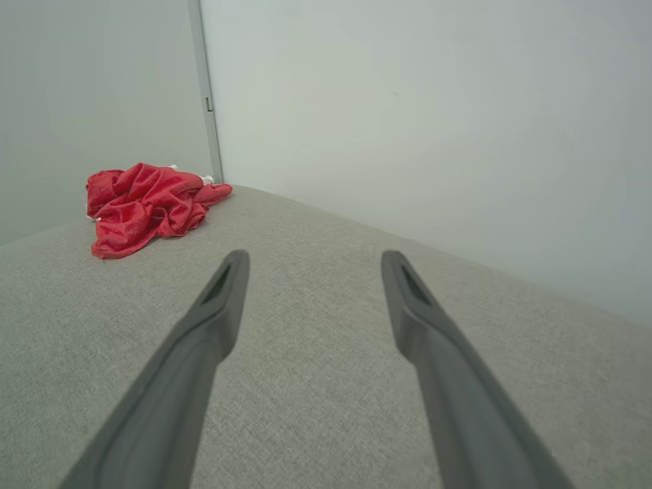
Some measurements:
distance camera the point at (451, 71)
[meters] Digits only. 0.511
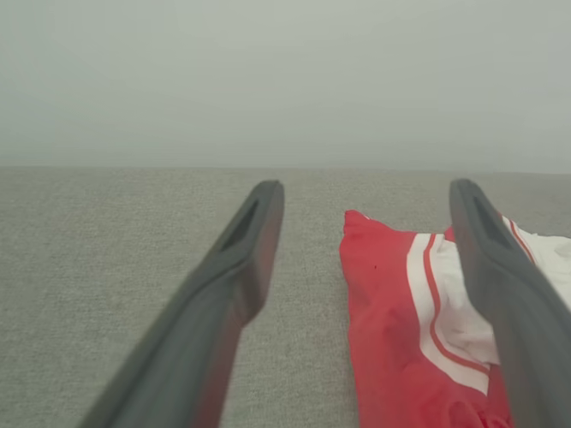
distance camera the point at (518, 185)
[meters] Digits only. 0.460
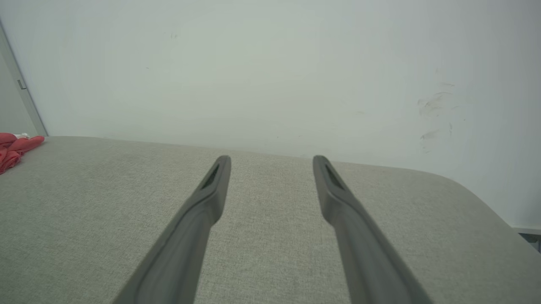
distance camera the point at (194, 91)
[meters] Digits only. 0.639
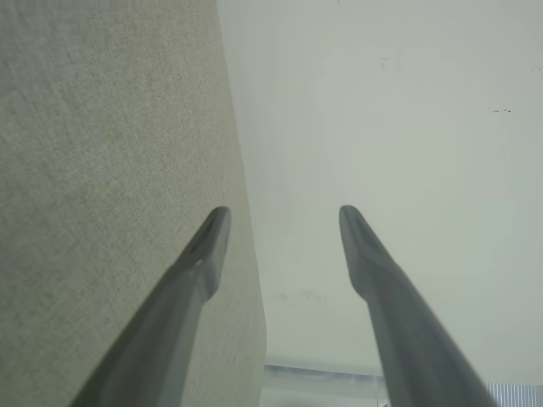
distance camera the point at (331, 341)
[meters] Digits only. 1.031
